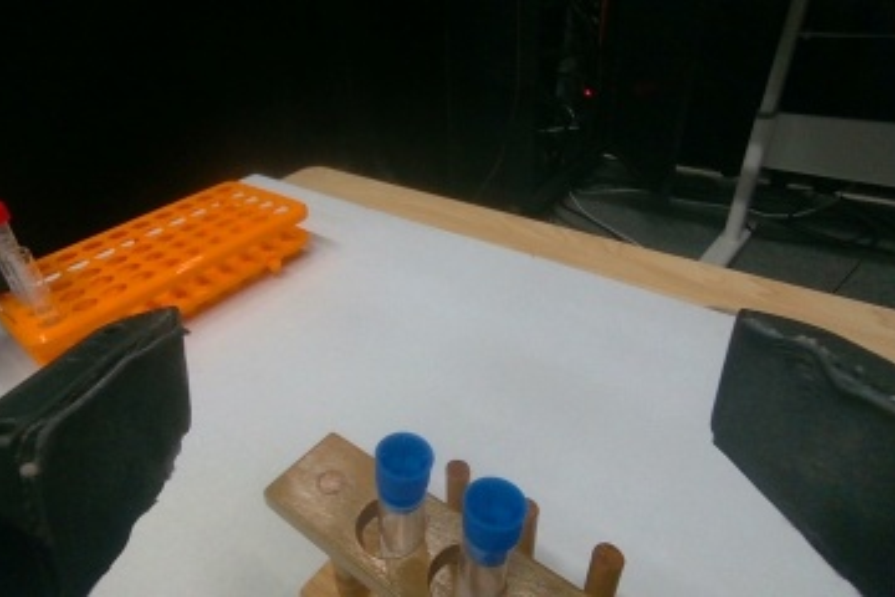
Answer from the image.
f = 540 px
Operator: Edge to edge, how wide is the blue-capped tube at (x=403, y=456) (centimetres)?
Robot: 1.3 cm.
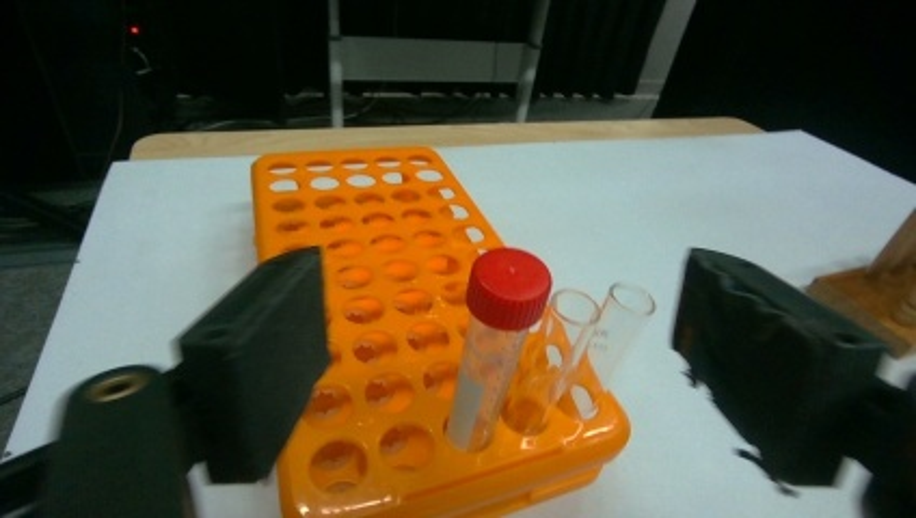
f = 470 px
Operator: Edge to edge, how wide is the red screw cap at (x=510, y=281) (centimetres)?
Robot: 2.1 cm.
